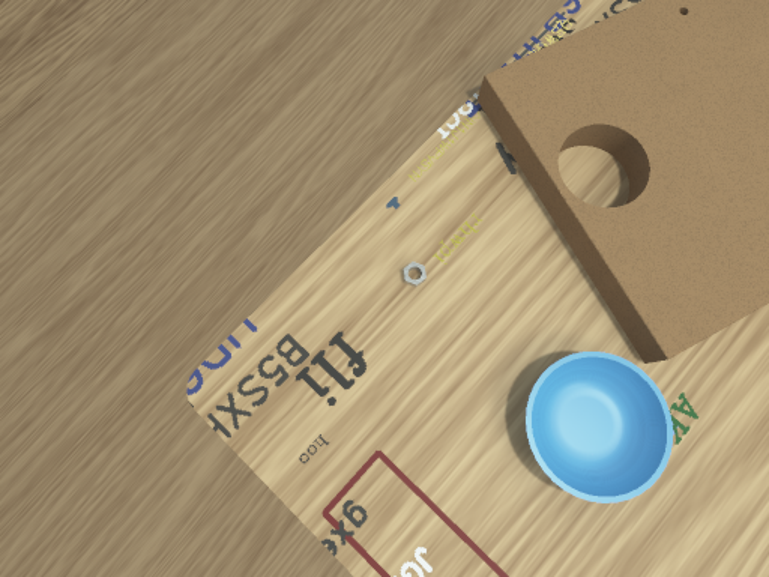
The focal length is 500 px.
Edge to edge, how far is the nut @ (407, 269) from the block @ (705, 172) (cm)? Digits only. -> 8.8
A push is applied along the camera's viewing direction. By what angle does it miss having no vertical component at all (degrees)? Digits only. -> 77
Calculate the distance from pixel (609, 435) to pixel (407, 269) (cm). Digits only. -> 14.7
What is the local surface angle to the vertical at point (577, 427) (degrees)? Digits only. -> 90
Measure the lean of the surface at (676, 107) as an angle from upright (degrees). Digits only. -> 90
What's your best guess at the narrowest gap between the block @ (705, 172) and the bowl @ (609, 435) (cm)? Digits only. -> 1.3
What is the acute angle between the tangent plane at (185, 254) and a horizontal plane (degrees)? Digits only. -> 0
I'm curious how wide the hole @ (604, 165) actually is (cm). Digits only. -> 5.4
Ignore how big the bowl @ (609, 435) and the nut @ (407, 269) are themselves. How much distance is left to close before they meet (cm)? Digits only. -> 8.5
